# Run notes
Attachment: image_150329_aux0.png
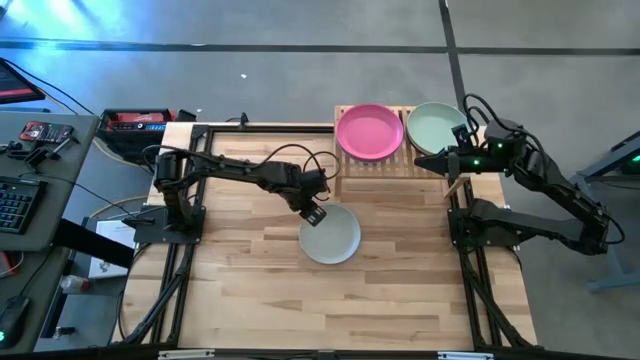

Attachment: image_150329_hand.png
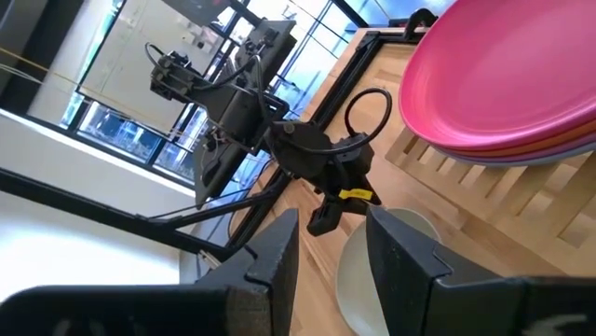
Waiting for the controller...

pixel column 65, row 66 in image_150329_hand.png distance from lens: 2.90 m
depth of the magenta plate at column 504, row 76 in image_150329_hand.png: 0.23 m
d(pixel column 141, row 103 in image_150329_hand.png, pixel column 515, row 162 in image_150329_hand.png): 3.49 m
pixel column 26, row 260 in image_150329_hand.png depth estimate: 2.61 m
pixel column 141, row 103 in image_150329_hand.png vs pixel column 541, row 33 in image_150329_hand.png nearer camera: pixel column 541, row 33 in image_150329_hand.png
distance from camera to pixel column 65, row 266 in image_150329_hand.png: 2.79 m
